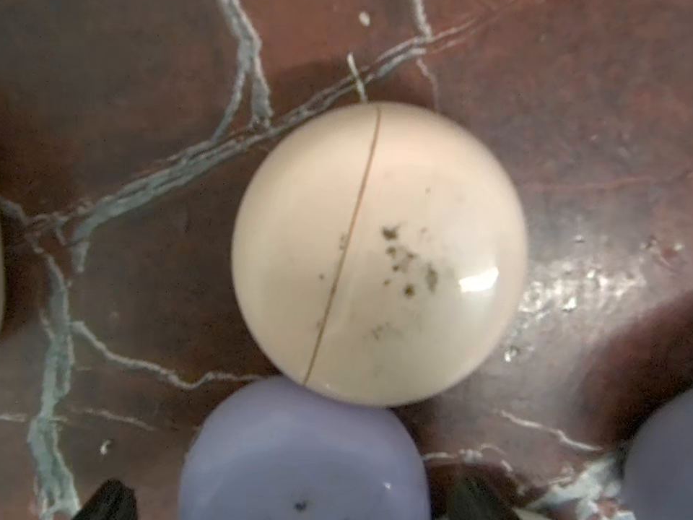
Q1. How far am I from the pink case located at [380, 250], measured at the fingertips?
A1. 53 mm

